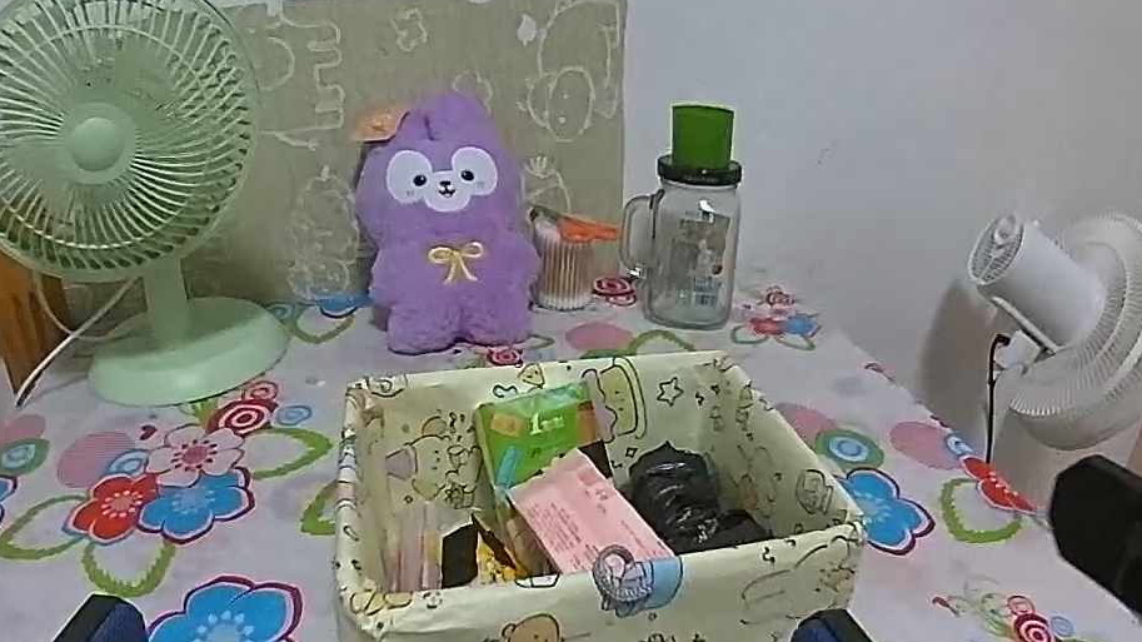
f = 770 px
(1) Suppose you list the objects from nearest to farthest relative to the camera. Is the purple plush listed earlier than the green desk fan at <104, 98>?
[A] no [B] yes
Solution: [A] no
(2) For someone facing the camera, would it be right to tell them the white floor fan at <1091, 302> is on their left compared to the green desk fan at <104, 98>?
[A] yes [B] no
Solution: [A] yes
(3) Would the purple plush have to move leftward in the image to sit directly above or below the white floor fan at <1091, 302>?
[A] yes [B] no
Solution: [B] no
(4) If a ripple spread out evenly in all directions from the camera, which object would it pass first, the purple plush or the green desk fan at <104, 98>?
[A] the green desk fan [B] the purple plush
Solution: [A] the green desk fan
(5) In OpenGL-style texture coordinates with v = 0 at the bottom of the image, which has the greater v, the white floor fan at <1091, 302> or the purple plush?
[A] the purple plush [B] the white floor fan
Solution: [A] the purple plush
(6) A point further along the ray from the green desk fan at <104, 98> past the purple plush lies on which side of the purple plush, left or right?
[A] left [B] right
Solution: [B] right
